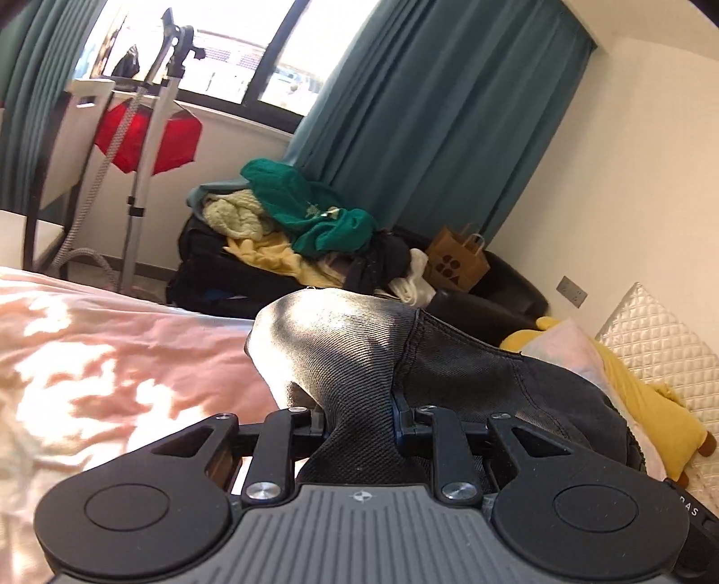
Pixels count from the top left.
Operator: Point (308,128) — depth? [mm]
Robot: 1281 mm
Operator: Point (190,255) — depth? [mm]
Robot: 1048 mm
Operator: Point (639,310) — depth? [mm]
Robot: 1066 mm
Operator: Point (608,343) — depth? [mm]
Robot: 1168 mm
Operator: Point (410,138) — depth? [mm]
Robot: 1429 mm
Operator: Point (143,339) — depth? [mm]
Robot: 386 mm
